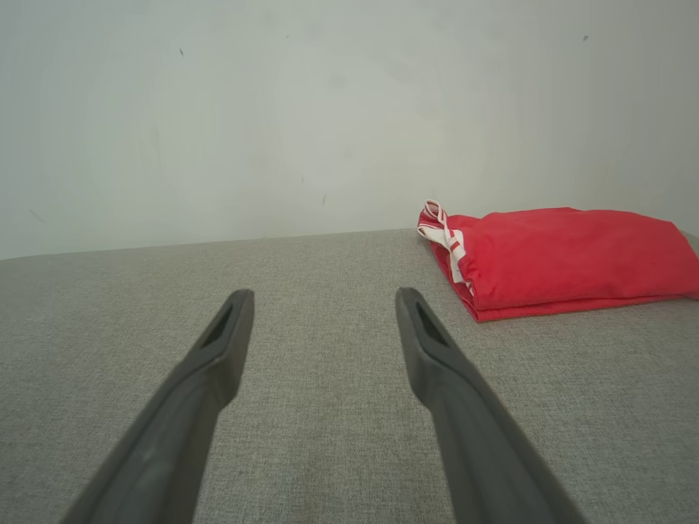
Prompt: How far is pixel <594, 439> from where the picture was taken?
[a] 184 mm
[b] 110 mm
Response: a

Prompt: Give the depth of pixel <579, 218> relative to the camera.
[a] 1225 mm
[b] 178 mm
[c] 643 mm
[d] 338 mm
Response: d

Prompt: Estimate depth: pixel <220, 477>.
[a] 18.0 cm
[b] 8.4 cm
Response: a

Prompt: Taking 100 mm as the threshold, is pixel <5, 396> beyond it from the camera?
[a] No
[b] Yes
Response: b

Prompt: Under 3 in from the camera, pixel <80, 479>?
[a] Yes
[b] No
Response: b

